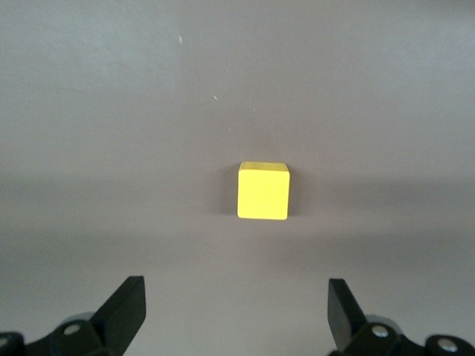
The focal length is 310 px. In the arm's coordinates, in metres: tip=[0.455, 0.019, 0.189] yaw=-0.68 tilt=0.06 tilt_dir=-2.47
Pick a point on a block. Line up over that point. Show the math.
Block: pixel (262, 191)
Spot straight below the gripper: (249, 208)
Gap right in the picture ≈ 0.012 m
Gap up in the picture ≈ 0.016 m
Picture right, in the arm's axes = (cos(yaw), sin(yaw)) = (cos(-0.68), sin(-0.68)) = (0.778, -0.629)
Picture up, in the arm's axes = (-sin(yaw), cos(yaw)) = (0.629, 0.778)
Move = gap right * picture right + gap up * picture up = 0.012 * (0.778, -0.629) + 0.016 * (0.629, 0.778) = (0.019, 0.005) m
Goal = tip + move = (0.455, 0.019) + (0.019, 0.005) = (0.474, 0.024) m
Length of the move = sqrt(0.019^2 + 0.005^2) = 0.01965 m
Lined up before the move (within 0.02 m)? 0.01965 < 0.02, so yes
